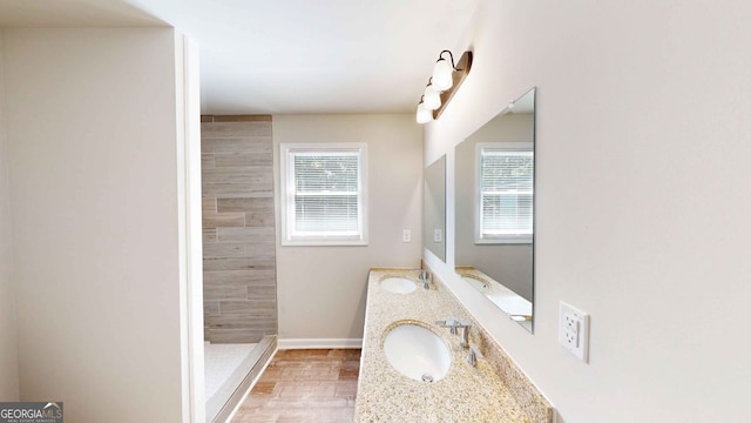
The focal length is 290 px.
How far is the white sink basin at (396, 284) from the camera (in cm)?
259.8
